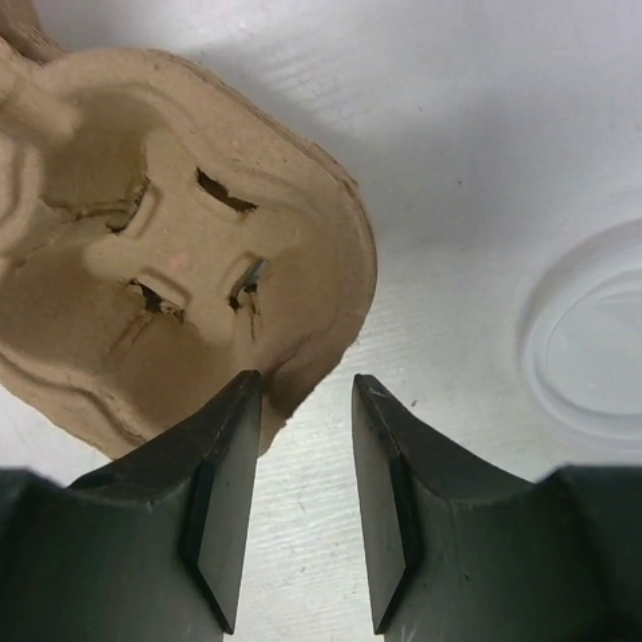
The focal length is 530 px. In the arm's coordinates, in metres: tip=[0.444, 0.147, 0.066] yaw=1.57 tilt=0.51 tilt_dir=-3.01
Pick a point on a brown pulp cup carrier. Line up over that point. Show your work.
Brown pulp cup carrier: at (131, 241)
Where the gripper would land: (303, 385)
Gap right in the picture ≈ -0.062 m
Gap up in the picture ≈ 0.031 m
Picture right, in the arm's axes = (cos(yaw), sin(yaw)) = (cos(1.57), sin(1.57)) = (0.001, 1.000)
Picture up, in the arm's axes = (-sin(yaw), cos(yaw)) = (-1.000, 0.001)
Move = gap right * picture right + gap up * picture up = -0.062 * (0.001, 1.000) + 0.031 * (-1.000, 0.001) = (-0.031, -0.062) m
Goal = tip + move = (0.444, 0.147) + (-0.031, -0.062) = (0.413, 0.085) m
Length of the move = sqrt((-0.031)^2 + (-0.062)^2) = 0.069 m
Lined up before moving (within 0.02 m)? 0.069 >= 0.02, so no
